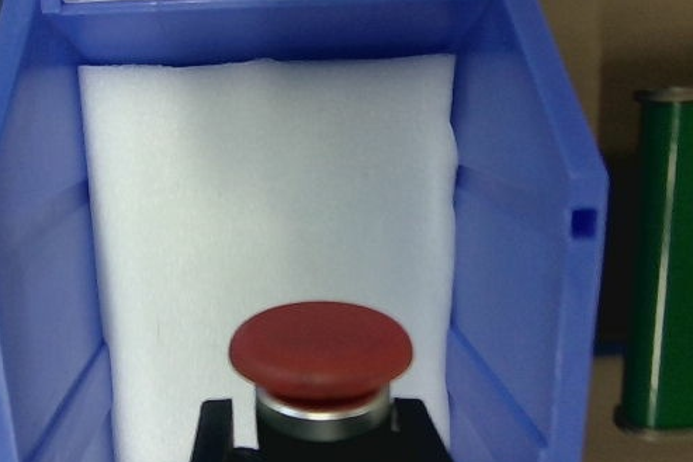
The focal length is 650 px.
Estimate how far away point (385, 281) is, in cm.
31.4
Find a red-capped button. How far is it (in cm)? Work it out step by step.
Position in the image: (309, 351)
Endpoints: (229, 353), (412, 353)
Span in pixels = 412 - 229 = 183 px
True span ~ 4.0 cm
Depth = focal length * true span / span in pixels = 650 * 4.0 / 183 = 14.2 cm
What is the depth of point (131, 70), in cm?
29.3
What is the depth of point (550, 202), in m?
0.211
